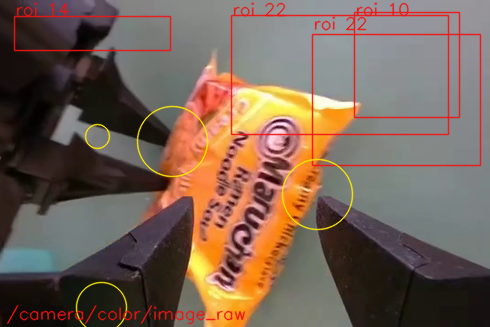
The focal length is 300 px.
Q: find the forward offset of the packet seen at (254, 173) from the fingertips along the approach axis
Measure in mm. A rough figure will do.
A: roughly 46 millimetres
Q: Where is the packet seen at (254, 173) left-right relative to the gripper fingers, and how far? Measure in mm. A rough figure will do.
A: 1 millimetre to the left
